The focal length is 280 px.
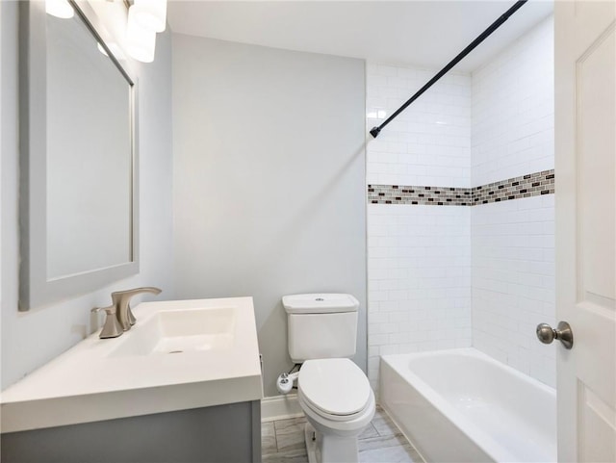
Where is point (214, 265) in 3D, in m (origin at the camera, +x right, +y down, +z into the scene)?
(-0.60, 0.22, 1.79)

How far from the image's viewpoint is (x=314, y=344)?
1.75 metres

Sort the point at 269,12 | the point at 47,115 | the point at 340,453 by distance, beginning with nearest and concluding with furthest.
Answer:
the point at 47,115
the point at 340,453
the point at 269,12

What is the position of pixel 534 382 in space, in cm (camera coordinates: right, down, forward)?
(135, 90, 167)

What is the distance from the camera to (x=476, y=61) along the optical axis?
2.03 meters

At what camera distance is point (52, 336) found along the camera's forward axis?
0.70m

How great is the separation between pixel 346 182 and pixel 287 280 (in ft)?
2.61

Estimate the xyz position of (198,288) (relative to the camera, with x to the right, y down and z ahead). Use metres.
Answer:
(-0.69, 0.36, 1.77)

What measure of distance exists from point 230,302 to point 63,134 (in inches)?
34.8

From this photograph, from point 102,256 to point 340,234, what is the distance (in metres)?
1.38

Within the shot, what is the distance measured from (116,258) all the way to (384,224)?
64.0 inches

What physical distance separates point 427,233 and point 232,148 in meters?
1.53

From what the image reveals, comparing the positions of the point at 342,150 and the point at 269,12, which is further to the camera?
the point at 342,150

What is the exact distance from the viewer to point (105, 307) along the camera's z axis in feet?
2.91

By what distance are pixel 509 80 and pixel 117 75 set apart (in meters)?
2.25

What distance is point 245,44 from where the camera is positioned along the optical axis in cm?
185

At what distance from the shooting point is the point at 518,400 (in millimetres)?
1719

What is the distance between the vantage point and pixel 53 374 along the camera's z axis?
619 millimetres

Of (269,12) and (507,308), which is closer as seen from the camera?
(269,12)

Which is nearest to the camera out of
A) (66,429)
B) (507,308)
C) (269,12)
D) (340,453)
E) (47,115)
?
(66,429)

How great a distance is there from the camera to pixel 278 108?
6.21ft

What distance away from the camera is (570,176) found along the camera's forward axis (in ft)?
2.26

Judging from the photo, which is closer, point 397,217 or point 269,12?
point 269,12
